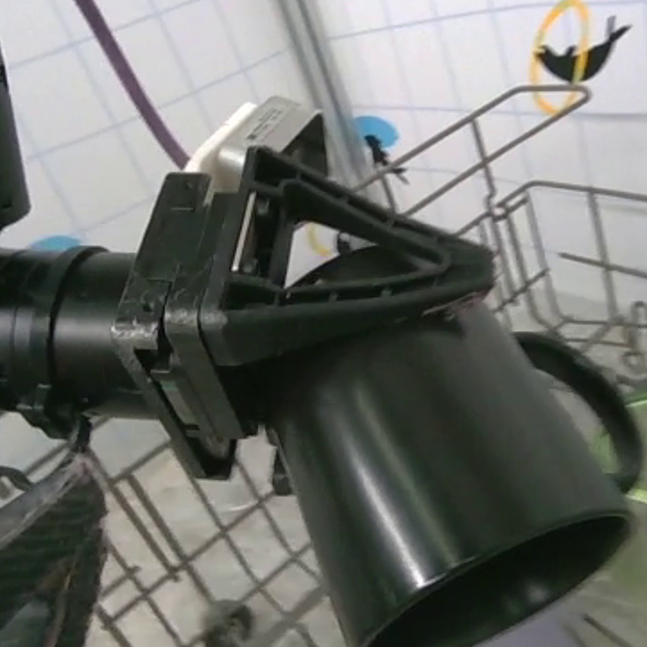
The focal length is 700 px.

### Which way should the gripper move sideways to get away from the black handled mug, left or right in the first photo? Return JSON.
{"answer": "left"}

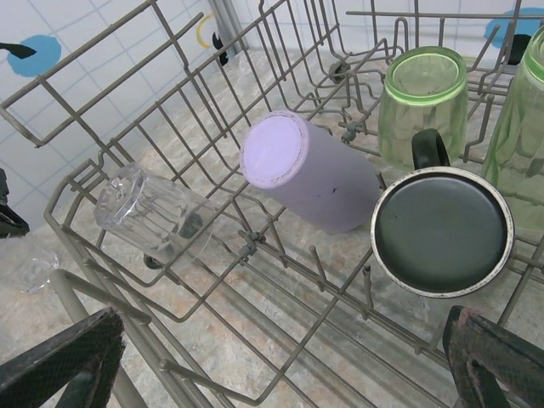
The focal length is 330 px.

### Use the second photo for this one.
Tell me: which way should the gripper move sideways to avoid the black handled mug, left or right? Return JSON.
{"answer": "left"}

